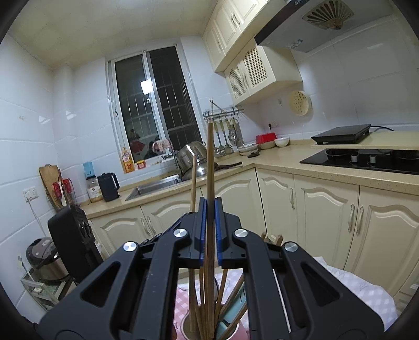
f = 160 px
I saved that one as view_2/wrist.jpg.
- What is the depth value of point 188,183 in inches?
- I'd say 42.5 inches.
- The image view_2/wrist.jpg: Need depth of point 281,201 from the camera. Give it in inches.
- That's 37.4 inches.
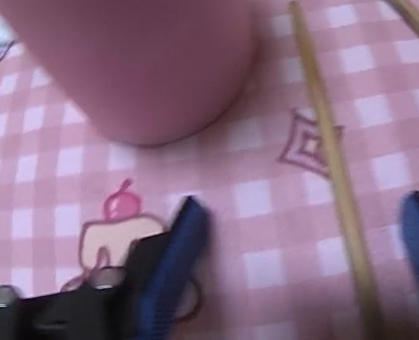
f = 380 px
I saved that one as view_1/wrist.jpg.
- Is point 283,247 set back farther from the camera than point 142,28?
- yes
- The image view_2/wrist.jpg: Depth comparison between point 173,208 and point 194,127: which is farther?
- Point 194,127 is further.
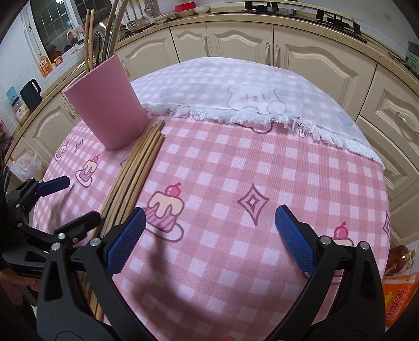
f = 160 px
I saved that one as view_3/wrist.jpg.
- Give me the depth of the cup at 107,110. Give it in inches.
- The cup at 107,110 sits about 5.9 inches away.
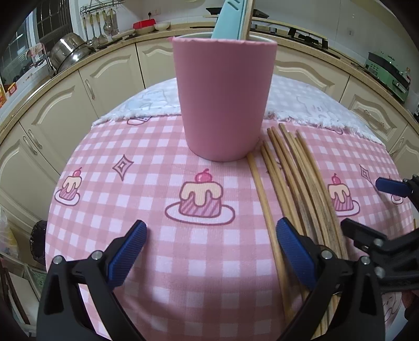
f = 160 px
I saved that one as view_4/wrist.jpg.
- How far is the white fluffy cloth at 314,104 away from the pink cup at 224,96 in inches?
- Best guess: 9.0 inches.
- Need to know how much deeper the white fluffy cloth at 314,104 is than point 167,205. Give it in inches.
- The white fluffy cloth at 314,104 sits 3.8 inches further back.
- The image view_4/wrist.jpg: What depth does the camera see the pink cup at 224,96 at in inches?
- Somewhere near 4.0 inches.
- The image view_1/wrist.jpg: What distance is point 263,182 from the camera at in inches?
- Around 5.1 inches.
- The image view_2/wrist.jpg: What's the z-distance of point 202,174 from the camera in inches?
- 47.6 inches.
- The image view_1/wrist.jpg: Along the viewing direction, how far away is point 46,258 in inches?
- Approximately 5.4 inches.
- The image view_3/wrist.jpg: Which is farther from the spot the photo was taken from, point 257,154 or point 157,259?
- Point 257,154 is further away.
